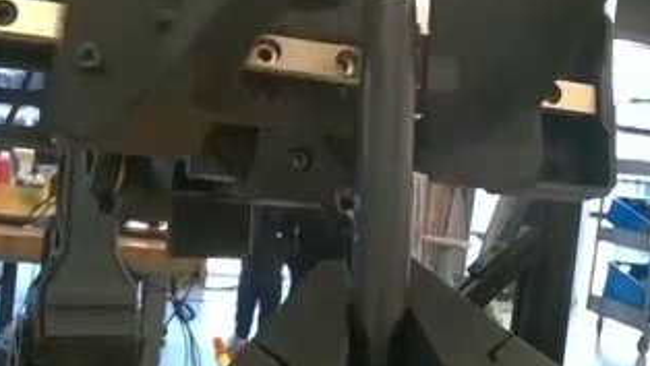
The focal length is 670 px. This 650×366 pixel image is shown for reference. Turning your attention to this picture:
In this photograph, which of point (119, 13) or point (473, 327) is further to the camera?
point (119, 13)

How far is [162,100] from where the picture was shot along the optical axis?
131 millimetres

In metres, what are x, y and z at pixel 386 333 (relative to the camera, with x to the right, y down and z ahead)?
(0.008, 0.019, 0.085)

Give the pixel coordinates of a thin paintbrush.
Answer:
(386,143)

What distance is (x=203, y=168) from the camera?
0.18 meters

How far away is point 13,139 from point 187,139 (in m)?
0.04

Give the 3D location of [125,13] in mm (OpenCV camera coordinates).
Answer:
(-42, -36, 138)

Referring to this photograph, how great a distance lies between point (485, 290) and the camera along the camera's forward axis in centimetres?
53.0

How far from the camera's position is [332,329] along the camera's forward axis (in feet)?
0.26

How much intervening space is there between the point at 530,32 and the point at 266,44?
6.6 centimetres

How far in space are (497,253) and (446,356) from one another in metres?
0.48

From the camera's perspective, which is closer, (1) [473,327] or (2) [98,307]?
(1) [473,327]

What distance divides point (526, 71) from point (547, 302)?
1.482ft

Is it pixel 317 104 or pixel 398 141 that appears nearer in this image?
pixel 398 141

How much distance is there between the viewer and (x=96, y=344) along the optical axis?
17.70 inches

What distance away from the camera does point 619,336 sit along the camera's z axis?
15.120 feet

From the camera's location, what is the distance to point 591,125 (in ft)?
0.63

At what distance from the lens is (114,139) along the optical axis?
137mm
